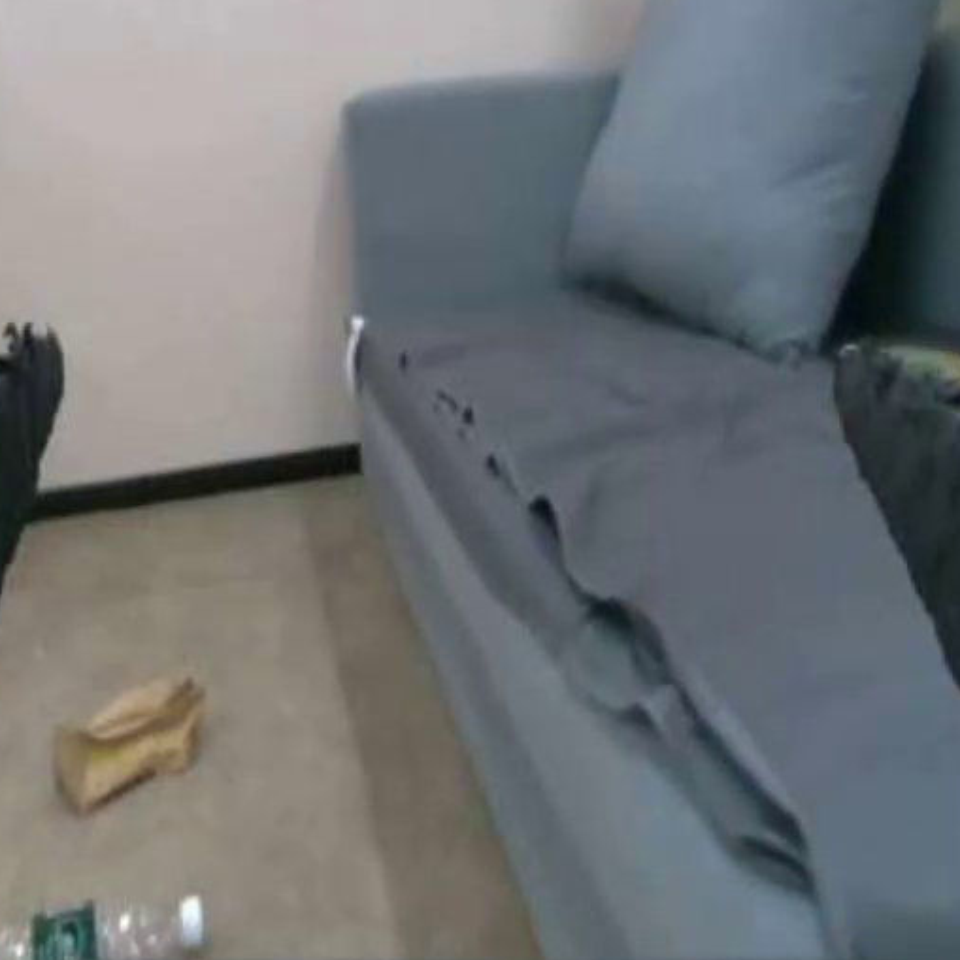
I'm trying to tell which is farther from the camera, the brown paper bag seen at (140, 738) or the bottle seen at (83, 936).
brown paper bag

